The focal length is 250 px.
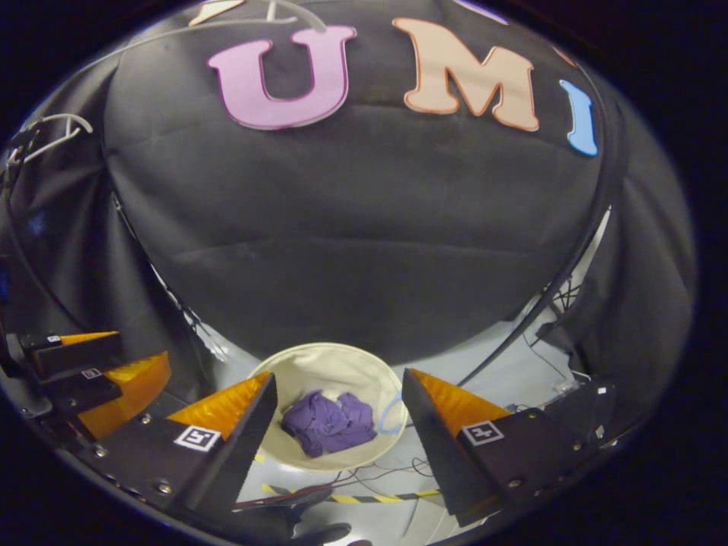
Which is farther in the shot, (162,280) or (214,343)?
(214,343)

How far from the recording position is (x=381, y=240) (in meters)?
0.558

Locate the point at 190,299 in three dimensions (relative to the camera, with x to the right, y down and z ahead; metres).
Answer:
(-0.526, 0.092, 0.597)

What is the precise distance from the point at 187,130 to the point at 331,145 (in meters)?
0.307

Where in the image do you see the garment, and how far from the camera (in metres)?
(327, 420), 0.609 metres

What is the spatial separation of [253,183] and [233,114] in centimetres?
18.1

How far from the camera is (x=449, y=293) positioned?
705 mm

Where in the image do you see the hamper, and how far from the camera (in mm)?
[334, 365], 655 mm

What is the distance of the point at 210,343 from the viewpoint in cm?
105.0

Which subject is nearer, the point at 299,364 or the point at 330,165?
the point at 330,165

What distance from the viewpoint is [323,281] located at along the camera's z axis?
2.037 feet

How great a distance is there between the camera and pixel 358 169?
0.440 metres

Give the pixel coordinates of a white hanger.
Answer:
(69, 117)

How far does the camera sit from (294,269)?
58.0 centimetres

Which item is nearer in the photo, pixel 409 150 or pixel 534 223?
pixel 409 150

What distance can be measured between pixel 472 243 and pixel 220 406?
2.047 feet

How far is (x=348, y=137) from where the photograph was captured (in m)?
0.392

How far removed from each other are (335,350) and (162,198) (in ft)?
2.026

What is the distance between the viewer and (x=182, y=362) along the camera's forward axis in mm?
627

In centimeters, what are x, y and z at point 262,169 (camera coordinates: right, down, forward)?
(-19.2, -23.4, 40.5)
